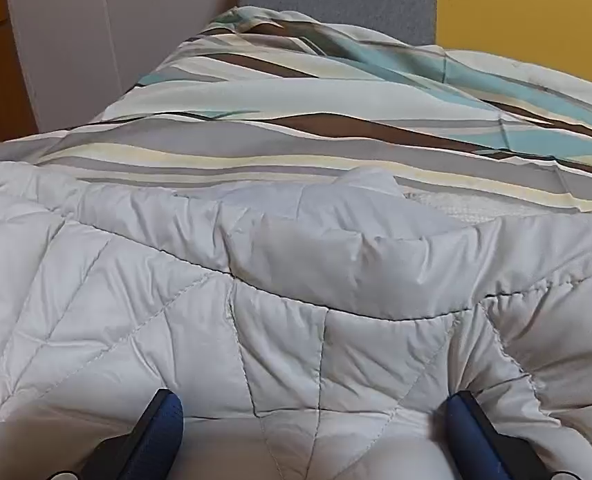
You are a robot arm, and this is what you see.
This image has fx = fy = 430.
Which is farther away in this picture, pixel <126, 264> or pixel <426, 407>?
Pixel <126, 264>
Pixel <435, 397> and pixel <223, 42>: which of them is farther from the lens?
Pixel <223, 42>
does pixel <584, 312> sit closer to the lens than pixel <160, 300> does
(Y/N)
Y
